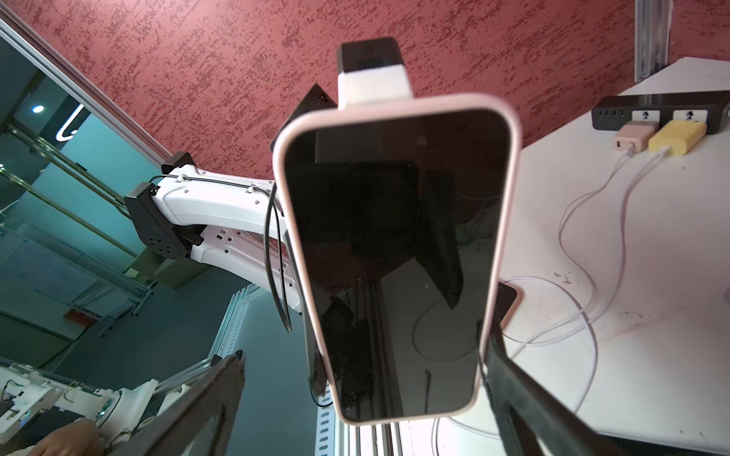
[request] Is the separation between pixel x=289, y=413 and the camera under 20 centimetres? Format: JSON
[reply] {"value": false}
